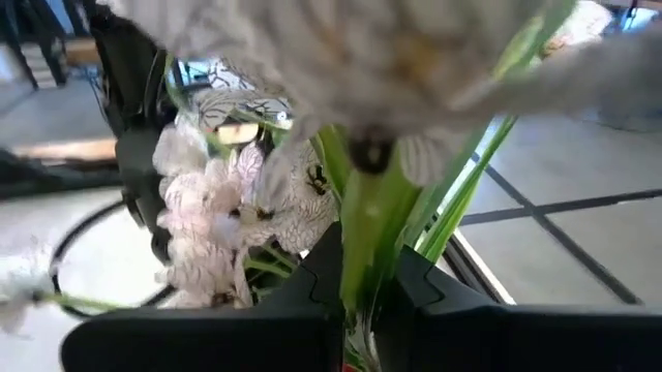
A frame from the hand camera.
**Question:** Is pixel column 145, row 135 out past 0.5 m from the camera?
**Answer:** No

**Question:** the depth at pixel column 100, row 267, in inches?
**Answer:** I'd estimate 15.1 in.

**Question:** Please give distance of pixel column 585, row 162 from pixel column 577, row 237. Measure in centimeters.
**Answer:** About 69.2 cm.

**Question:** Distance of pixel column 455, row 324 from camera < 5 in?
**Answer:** Yes

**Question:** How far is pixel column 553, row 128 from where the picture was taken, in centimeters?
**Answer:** Around 224.7 cm.

